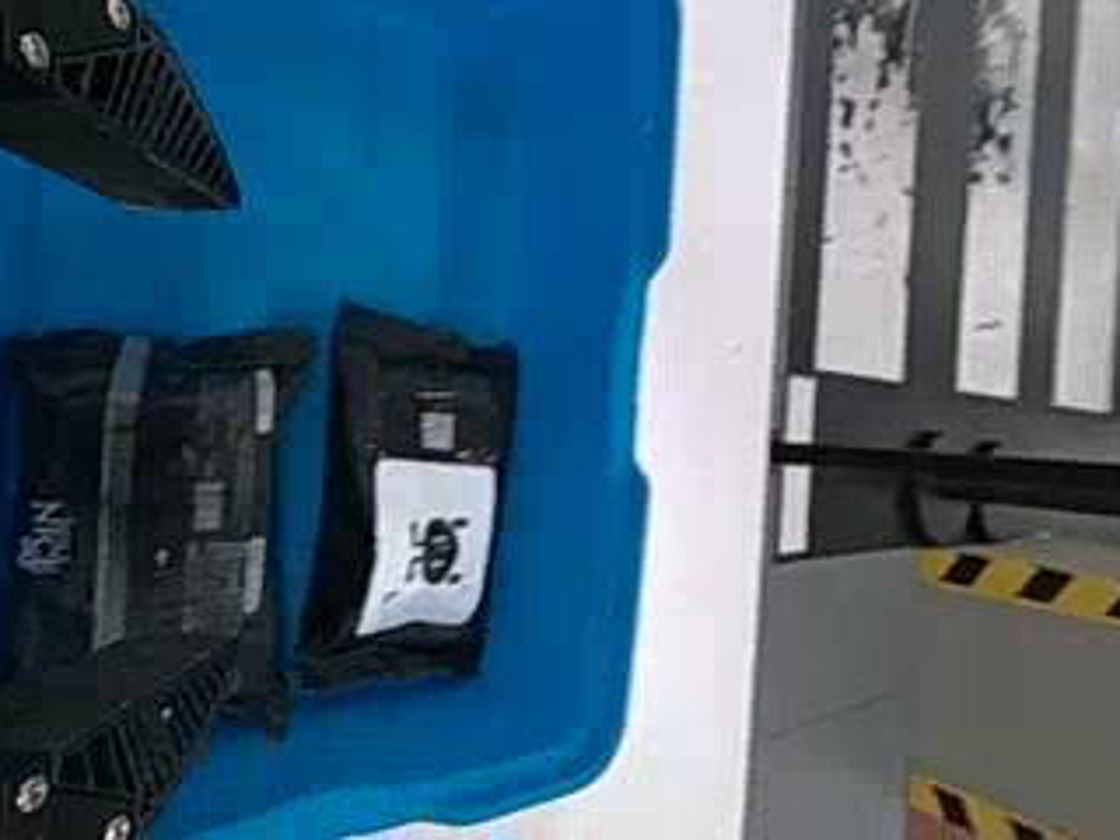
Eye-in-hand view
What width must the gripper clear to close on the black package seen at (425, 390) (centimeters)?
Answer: My estimate is 6.7 cm.
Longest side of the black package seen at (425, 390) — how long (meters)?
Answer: It comes to about 0.138 m.
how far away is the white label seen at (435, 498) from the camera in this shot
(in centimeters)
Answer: Looks like 28.6 cm.
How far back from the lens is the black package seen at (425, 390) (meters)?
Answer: Close to 0.288 m.
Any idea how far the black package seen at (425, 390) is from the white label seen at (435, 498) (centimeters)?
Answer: Roughly 4.1 cm.
